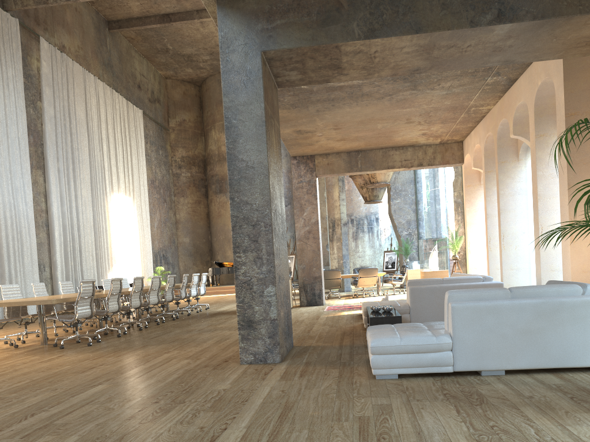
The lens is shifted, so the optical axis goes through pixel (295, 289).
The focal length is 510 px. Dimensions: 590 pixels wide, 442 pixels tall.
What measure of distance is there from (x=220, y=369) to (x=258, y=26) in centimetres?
357

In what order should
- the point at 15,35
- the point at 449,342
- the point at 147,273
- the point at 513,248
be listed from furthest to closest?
the point at 147,273 → the point at 15,35 → the point at 513,248 → the point at 449,342

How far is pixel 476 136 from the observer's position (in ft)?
36.5

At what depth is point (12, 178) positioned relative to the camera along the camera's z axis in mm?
14002

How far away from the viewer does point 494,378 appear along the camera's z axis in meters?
4.12

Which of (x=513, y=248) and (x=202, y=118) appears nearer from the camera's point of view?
(x=513, y=248)

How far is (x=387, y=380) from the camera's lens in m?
4.29

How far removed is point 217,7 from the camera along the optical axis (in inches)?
208

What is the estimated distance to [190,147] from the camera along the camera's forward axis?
27.8m

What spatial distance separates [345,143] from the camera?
39.0ft

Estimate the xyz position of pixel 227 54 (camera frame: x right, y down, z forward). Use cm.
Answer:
(-71, -246, 529)

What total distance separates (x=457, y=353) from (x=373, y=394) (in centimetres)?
90

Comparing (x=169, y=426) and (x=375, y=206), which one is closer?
(x=169, y=426)

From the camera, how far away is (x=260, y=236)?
17.5 feet

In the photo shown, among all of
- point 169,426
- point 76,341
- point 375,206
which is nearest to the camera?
point 169,426

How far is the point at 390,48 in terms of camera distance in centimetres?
537

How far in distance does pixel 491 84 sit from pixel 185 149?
21.7 metres

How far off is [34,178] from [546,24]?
1461cm

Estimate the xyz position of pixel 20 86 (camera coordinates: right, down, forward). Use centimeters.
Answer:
(-792, -586, 1461)

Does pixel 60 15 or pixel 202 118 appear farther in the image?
pixel 202 118

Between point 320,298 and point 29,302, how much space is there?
7263mm

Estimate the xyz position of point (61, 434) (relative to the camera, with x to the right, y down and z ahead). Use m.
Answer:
(-1.53, 0.95, 3.31)

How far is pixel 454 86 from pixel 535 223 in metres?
2.65
